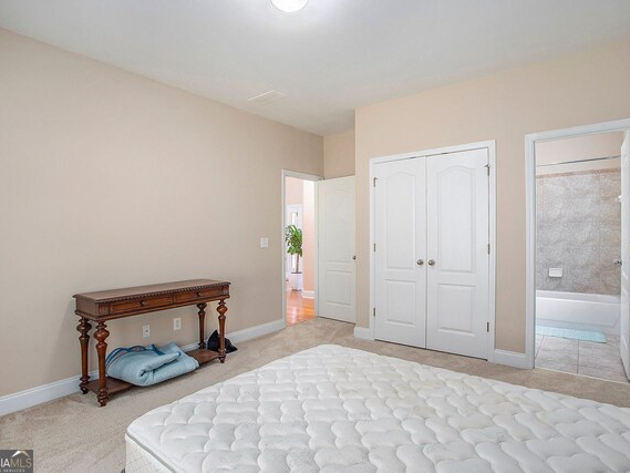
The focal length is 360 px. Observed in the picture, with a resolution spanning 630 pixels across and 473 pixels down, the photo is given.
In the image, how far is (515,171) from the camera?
11.0 ft

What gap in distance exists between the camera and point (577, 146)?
515 cm

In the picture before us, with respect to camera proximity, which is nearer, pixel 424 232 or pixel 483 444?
pixel 483 444

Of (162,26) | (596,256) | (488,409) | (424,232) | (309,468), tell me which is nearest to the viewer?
(309,468)

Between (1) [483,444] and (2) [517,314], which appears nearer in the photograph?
(1) [483,444]

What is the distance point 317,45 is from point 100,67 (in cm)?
186

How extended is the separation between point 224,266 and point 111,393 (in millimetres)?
1714

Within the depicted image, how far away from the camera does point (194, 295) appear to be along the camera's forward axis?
11.0 ft

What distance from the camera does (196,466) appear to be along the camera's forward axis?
44.8 inches

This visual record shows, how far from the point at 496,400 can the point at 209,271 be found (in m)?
3.13

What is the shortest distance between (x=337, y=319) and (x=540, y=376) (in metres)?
2.72

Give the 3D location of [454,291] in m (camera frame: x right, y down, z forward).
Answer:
(1.44, 0.57, 3.71)

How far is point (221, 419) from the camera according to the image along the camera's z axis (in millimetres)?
1417

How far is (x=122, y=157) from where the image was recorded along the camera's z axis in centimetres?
325

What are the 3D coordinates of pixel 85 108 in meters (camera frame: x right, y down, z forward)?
(-1.90, -1.06, 3.01)

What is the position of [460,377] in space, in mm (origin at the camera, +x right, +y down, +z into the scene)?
(736, 714, 1827)

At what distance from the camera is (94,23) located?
2.56 metres

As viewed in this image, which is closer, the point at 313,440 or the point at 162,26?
the point at 313,440

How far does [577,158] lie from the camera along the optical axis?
16.8 feet

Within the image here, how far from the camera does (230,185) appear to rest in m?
4.21

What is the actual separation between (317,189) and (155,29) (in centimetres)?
320

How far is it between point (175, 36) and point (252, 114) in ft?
5.78

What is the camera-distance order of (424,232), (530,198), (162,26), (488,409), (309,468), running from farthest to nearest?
(424,232), (530,198), (162,26), (488,409), (309,468)
